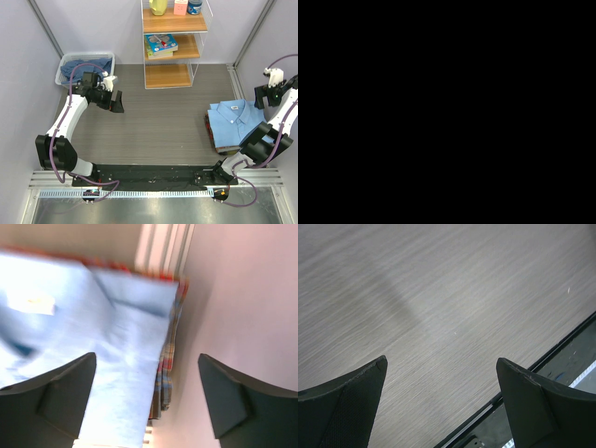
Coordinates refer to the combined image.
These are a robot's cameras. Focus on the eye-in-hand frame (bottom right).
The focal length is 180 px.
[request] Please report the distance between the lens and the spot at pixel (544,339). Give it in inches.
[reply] Approximately 16.2 in.
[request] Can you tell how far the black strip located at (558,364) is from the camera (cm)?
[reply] Somewhere near 44.4 cm.
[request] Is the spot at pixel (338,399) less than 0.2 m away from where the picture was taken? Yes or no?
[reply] yes
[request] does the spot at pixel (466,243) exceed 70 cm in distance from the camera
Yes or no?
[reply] no
